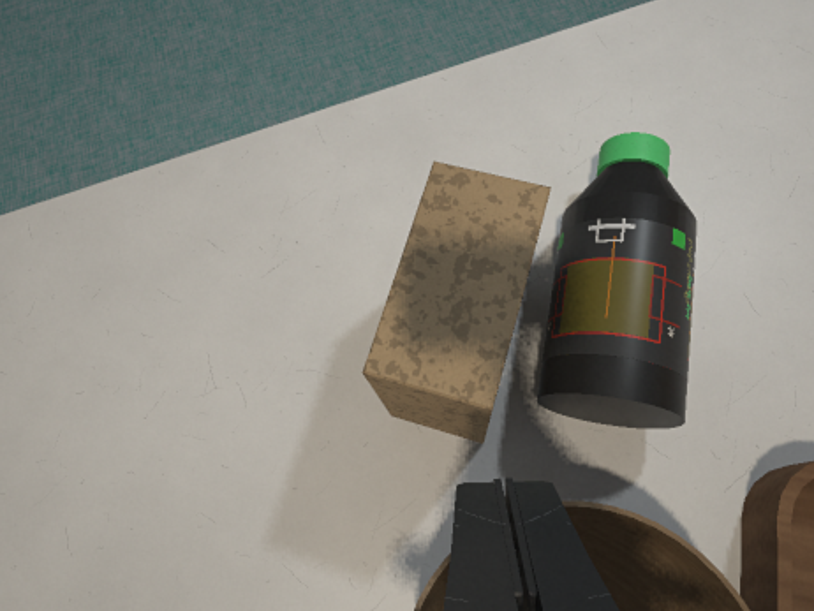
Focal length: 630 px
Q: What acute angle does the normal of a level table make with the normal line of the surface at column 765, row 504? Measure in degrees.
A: 90
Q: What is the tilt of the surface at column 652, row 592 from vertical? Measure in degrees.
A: 41
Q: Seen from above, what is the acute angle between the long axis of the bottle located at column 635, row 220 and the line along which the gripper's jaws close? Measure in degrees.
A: 77
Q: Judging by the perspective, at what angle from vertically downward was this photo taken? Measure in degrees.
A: 20
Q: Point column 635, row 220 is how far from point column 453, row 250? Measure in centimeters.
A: 8.1
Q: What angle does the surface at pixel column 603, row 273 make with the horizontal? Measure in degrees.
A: 25
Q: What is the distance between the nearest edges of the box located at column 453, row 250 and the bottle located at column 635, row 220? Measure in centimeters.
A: 1.0
